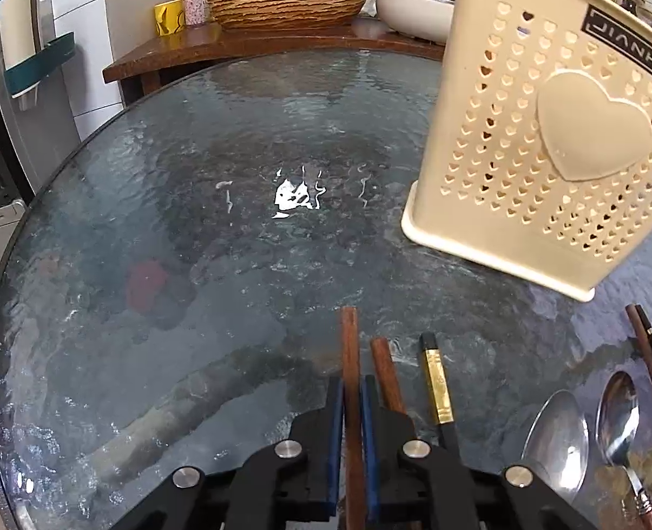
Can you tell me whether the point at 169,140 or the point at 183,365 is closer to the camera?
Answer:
point at 183,365
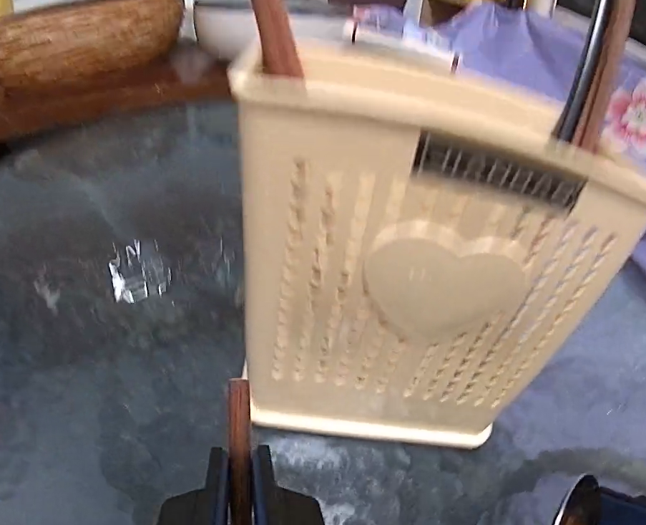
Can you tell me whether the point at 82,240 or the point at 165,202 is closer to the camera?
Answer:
point at 82,240
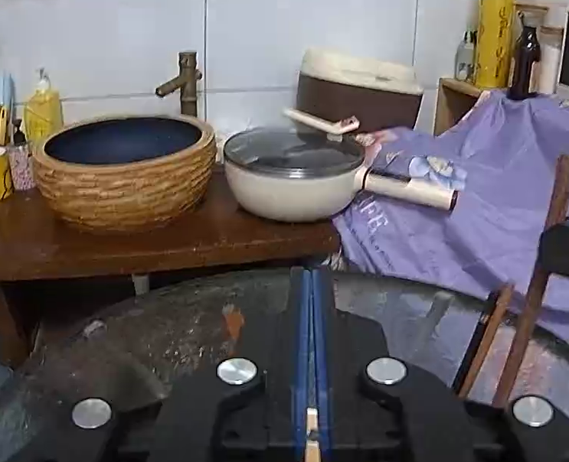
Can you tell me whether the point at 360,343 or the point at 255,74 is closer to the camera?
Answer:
point at 360,343
